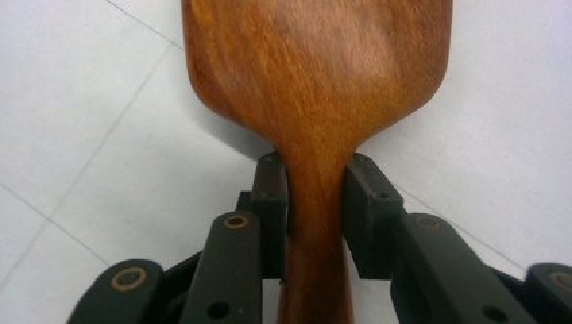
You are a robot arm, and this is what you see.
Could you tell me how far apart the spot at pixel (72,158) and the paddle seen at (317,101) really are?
Roughly 11.0 centimeters

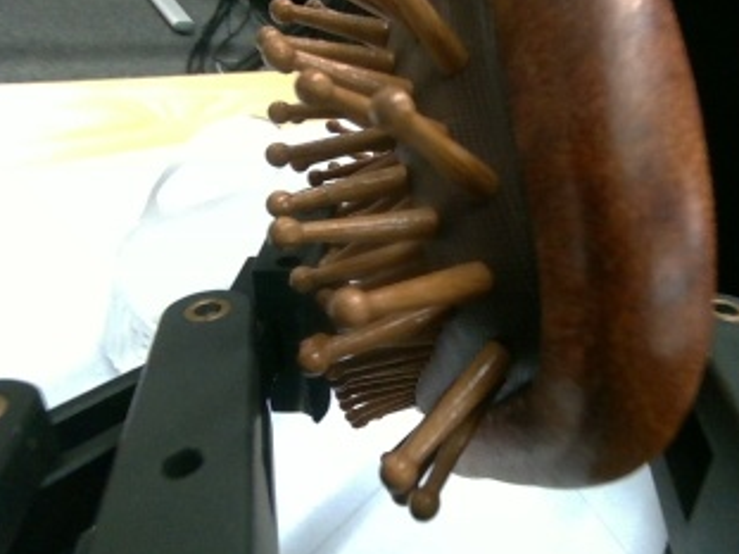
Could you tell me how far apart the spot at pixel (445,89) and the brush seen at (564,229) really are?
Roughly 3.4 centimeters

